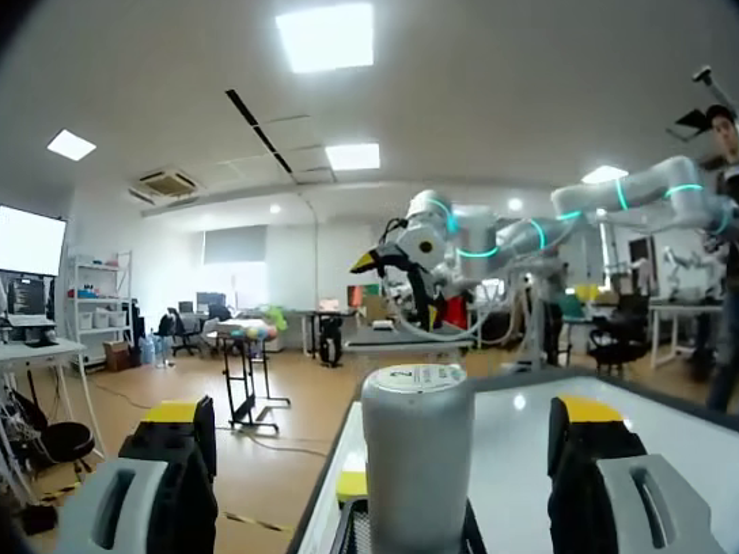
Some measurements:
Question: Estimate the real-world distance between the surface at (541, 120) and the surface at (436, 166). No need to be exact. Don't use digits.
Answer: One hundred fifty-six centimetres.

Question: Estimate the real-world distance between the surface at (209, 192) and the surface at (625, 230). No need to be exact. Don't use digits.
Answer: Seven hundred thirty-five centimetres.

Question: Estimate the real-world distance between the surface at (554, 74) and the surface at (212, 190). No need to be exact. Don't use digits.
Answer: Four hundred forty-seven centimetres.

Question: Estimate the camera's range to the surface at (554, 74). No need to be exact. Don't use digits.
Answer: One hundred forty-nine centimetres.

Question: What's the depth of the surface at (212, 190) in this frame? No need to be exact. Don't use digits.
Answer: Three hundred seventy-seven centimetres.

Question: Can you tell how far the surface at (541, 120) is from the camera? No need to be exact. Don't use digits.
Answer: Two hundred seventeen centimetres.

